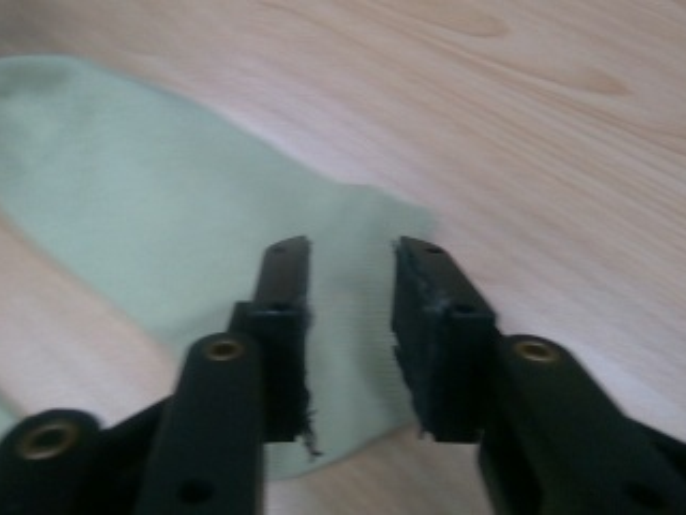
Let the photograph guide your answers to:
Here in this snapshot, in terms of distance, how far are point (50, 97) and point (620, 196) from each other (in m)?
0.214

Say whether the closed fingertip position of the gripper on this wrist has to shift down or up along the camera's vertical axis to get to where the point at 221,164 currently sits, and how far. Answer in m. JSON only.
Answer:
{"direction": "up", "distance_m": 0.040}

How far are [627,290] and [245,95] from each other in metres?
0.149

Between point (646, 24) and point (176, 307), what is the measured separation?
0.689ft

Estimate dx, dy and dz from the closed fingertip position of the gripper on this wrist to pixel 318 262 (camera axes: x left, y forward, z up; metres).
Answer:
(0.008, 0.033, 0.005)

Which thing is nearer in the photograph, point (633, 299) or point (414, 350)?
point (414, 350)

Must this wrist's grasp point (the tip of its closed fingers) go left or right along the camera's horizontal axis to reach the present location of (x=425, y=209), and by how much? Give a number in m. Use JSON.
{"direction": "right", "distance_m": 0.028}

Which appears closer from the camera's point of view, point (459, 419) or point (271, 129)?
point (459, 419)

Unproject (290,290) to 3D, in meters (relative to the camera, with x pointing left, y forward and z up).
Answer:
(0.009, 0.081, -0.006)

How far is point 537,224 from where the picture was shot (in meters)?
0.163

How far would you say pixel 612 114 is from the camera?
0.587 feet

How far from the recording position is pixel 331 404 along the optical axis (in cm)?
12.5

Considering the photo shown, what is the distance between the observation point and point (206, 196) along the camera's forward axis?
0.159 meters

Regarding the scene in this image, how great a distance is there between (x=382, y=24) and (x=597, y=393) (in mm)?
169

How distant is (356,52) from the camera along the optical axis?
18.5 cm

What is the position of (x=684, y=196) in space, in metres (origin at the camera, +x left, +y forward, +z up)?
(-0.117, 0.169, 0.021)

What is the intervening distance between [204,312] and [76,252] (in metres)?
0.054

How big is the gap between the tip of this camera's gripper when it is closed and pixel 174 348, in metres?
0.063

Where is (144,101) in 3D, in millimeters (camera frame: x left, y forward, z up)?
(75, 171, 59)

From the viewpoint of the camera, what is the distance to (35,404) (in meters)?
0.135

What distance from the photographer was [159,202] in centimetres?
15.8

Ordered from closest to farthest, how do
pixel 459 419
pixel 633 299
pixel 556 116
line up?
pixel 459 419 < pixel 633 299 < pixel 556 116

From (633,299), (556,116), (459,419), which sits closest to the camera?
(459,419)

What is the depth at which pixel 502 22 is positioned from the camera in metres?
0.192

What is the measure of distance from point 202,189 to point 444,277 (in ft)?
0.337

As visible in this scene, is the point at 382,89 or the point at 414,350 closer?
the point at 414,350

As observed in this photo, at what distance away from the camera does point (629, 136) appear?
17.6cm
